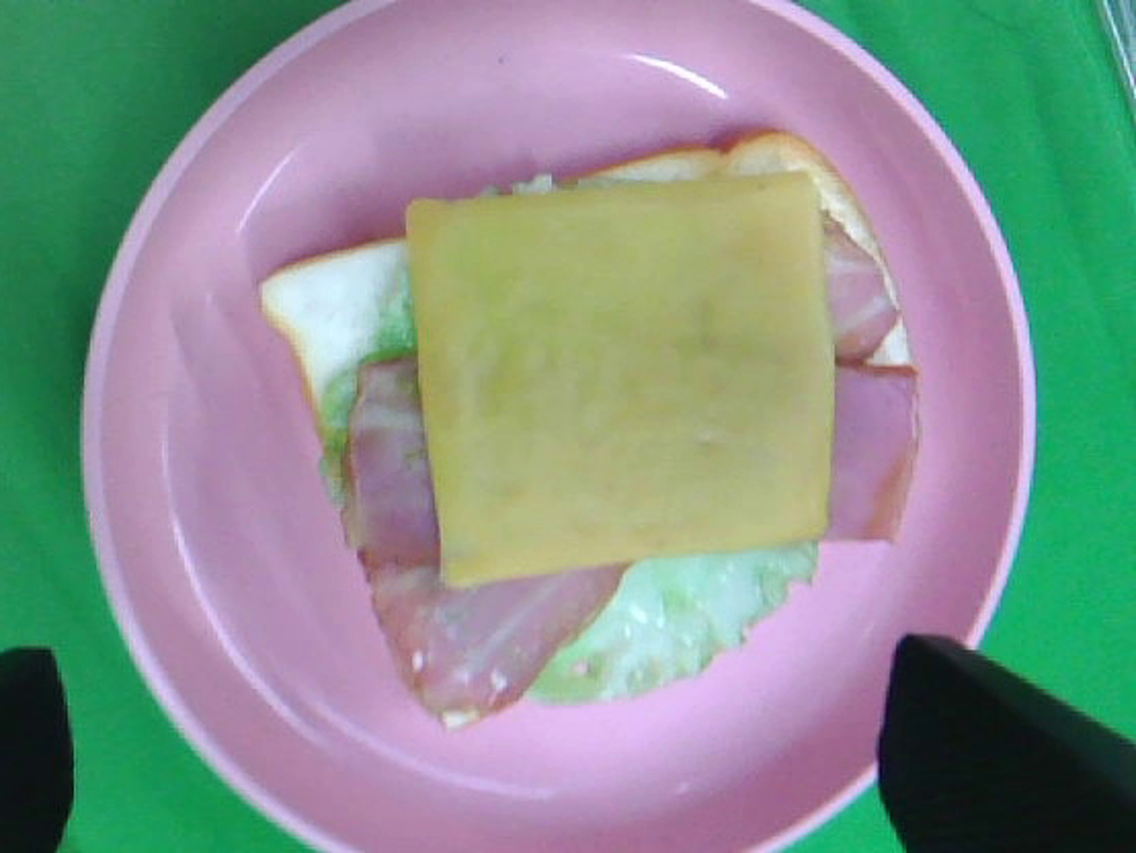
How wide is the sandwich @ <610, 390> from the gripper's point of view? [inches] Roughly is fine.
5 inches
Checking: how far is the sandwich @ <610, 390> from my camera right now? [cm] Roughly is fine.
21 centimeters
